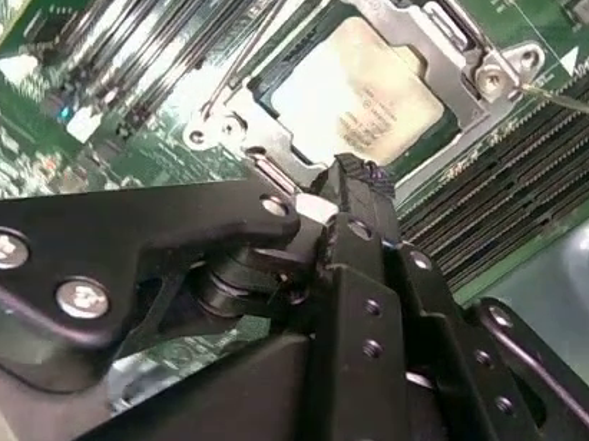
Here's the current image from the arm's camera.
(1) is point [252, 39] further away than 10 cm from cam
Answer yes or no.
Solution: yes
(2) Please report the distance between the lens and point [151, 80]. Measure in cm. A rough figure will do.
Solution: 18
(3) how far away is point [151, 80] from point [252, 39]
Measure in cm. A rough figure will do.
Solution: 4
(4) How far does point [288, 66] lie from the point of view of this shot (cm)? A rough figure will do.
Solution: 18
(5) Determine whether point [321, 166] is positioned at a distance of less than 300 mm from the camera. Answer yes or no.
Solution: yes
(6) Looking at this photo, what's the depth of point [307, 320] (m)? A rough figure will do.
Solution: 0.10
